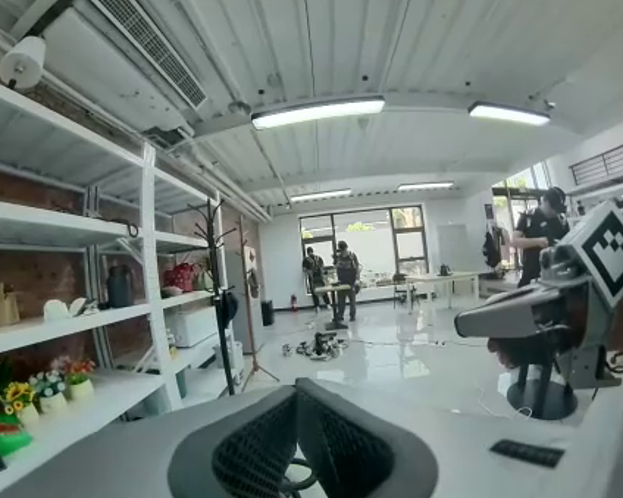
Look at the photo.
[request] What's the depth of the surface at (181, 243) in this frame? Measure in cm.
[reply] 140.4 centimetres
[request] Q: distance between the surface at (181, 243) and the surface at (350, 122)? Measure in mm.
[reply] 2479 millimetres
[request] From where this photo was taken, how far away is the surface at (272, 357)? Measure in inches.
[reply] 103.4 inches
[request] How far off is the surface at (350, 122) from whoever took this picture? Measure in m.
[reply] 2.691 metres
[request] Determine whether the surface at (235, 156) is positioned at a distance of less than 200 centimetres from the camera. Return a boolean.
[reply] False
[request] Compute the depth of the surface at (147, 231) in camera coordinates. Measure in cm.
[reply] 106.4 centimetres
